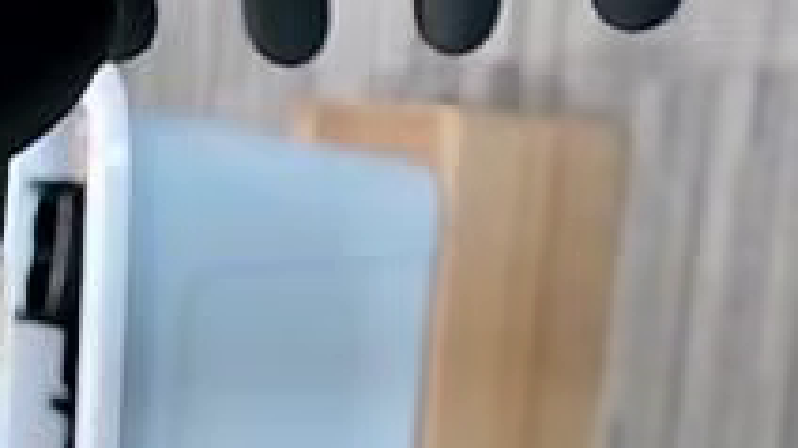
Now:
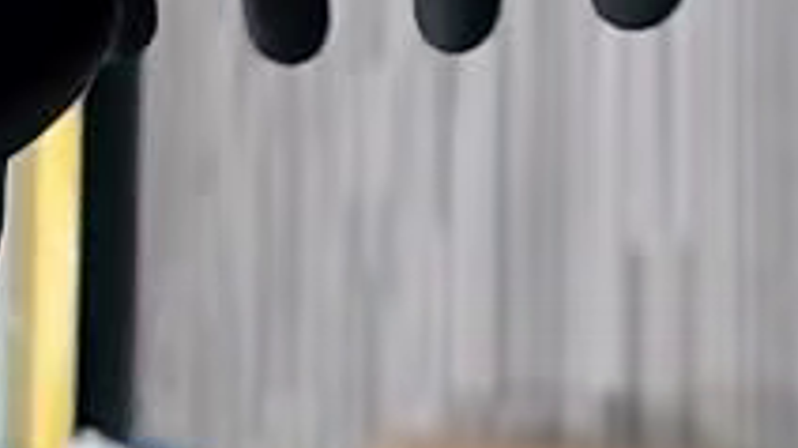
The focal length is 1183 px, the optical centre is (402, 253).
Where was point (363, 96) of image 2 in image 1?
out of view
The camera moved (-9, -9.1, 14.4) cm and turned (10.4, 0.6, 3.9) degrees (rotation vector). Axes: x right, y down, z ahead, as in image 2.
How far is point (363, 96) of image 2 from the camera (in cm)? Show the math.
Same point in image 1: out of view, so can't triangulate
Estimated depth ≈ 119.4 cm
